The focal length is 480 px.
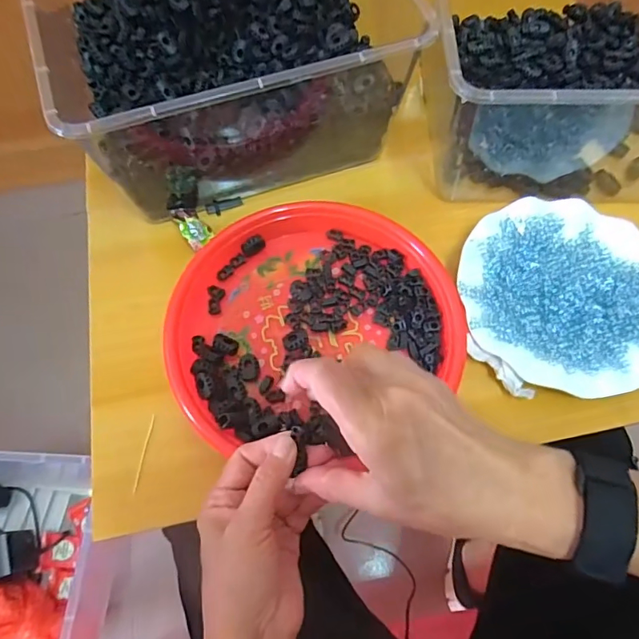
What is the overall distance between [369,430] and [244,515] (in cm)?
10.2

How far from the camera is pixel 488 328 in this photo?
0.399m

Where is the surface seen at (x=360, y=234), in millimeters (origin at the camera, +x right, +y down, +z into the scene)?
(39, -80, 455)

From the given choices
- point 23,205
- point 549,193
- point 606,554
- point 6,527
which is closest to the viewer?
point 606,554

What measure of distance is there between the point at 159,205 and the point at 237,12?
234mm

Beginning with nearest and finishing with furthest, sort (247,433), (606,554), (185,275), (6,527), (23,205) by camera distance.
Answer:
(606,554) < (247,433) < (185,275) < (6,527) < (23,205)

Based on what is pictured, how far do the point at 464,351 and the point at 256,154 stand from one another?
0.809 feet

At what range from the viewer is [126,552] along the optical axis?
0.787 m

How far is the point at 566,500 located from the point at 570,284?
0.236 meters

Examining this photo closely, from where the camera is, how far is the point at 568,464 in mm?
250

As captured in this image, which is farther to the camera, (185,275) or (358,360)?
(185,275)

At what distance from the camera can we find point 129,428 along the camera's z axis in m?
0.414

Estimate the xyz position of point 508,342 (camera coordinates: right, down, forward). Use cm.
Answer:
(15.4, 1.9, 39.7)

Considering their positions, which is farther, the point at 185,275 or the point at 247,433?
the point at 185,275

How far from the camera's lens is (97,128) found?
0.334 m

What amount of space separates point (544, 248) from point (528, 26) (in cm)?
28.6

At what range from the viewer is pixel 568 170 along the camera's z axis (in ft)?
1.585

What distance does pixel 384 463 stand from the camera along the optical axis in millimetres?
242

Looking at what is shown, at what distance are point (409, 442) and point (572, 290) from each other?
0.256 meters

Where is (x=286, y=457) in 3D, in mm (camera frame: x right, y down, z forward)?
(-20, 85, 297)

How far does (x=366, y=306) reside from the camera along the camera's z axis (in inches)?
16.82

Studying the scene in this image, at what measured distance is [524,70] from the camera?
531 mm

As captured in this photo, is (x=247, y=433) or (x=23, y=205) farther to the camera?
(x=23, y=205)
